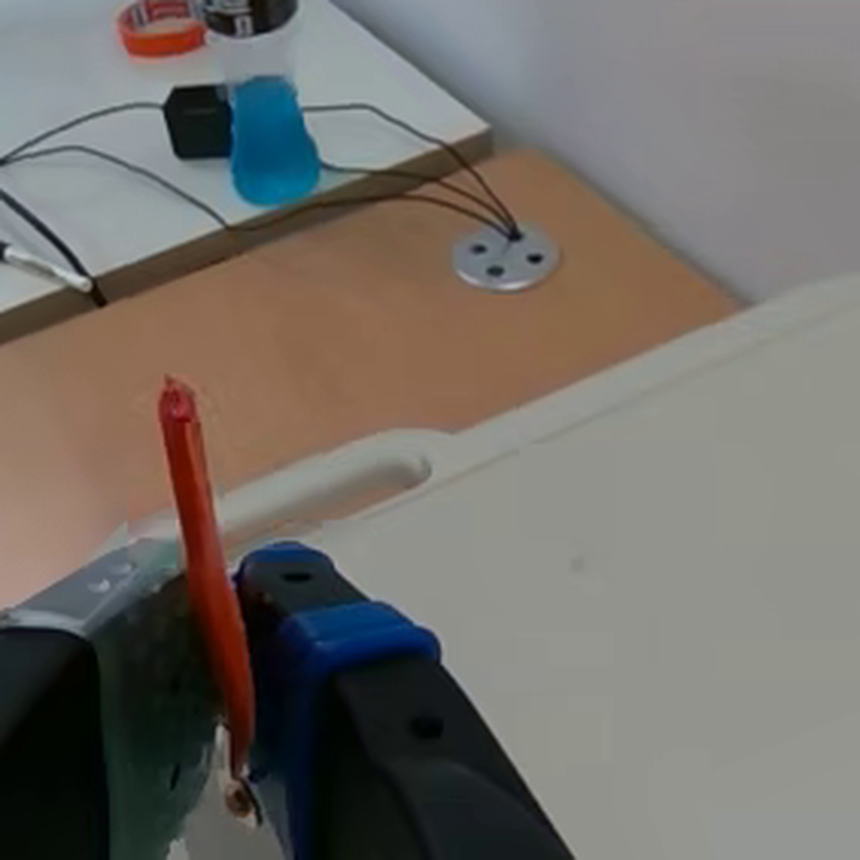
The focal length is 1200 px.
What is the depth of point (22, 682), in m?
0.10
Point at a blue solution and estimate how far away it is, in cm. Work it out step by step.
Position in the image: (278, 171)
Edges: (275, 77), (275, 205)
Apparent span = 205 − 77 = 128 px
Actual span ≈ 9.2 cm
Depth = focal length × actual span ÷ apparent span = 1200 × 9.2 ÷ 128 = 86.2 cm
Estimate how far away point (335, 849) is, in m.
0.10
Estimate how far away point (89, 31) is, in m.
1.14
